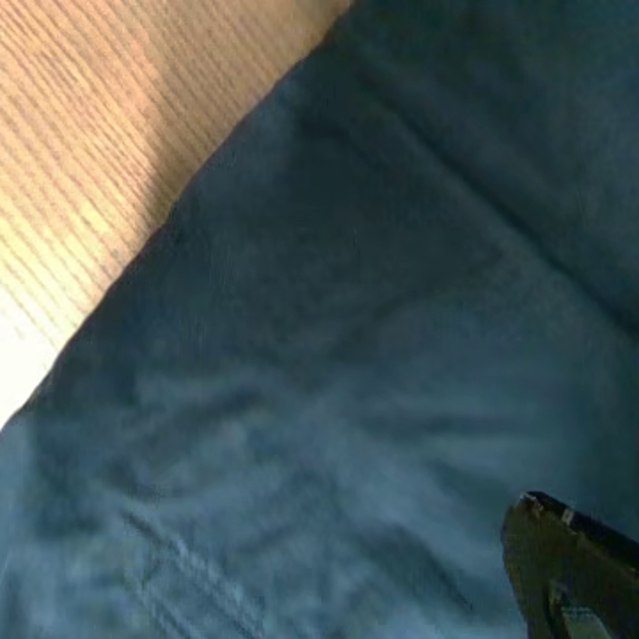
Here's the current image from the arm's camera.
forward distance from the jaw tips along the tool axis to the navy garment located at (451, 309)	8 cm
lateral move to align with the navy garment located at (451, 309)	right: 6 cm
